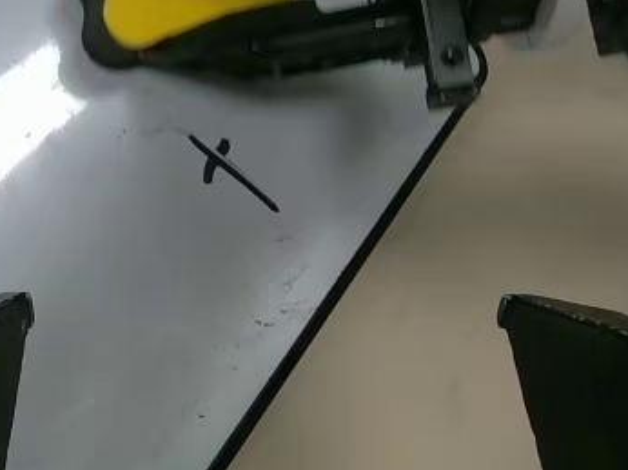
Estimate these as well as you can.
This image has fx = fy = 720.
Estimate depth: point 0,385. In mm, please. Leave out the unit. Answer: 85
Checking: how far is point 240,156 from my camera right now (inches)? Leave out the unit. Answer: 9.0
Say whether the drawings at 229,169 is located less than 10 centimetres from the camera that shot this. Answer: No
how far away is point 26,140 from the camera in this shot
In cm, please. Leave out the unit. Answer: 18.4
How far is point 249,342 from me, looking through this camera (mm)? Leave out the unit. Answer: 214
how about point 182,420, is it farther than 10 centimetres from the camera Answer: Yes
